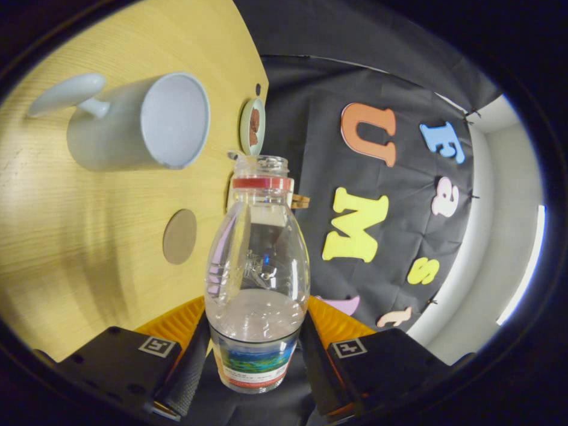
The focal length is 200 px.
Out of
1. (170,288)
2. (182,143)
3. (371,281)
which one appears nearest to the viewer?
(182,143)

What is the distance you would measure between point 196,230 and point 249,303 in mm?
347

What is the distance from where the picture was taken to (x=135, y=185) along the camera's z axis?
0.651ft

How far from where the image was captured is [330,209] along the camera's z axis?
830 mm

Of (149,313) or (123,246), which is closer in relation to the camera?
(123,246)

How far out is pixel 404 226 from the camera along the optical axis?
0.876m

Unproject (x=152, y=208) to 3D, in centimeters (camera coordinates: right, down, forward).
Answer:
(-19.1, -1.0, 24.2)

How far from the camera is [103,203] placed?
0.499 feet

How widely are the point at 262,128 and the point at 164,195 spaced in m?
0.485

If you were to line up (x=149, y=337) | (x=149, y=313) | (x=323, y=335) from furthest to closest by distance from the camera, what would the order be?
(x=149, y=313) → (x=323, y=335) → (x=149, y=337)

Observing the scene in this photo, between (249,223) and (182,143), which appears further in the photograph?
(182,143)

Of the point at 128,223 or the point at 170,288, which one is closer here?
the point at 128,223

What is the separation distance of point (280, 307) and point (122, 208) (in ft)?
0.745

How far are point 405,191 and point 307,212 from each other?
0.520 meters

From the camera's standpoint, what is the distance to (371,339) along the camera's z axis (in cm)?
6.9

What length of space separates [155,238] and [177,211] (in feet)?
0.240

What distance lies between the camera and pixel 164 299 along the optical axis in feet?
0.982

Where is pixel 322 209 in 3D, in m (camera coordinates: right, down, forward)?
(0.164, -0.015, 0.828)

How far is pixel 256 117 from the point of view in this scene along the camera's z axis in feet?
1.801

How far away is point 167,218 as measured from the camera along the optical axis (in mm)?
286

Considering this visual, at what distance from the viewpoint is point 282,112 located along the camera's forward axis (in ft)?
2.455

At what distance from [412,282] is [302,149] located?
1072 mm

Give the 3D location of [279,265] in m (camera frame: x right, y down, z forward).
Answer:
(-0.002, 0.030, 0.095)
